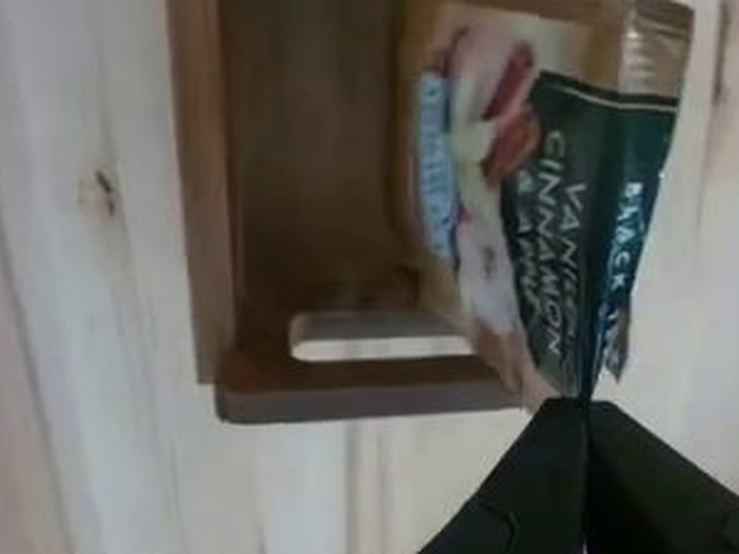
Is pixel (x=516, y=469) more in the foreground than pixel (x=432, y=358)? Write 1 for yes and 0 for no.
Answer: 1
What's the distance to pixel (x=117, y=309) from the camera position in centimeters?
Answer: 21
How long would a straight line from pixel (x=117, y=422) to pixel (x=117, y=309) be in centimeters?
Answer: 3
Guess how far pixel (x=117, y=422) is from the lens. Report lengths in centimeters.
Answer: 23
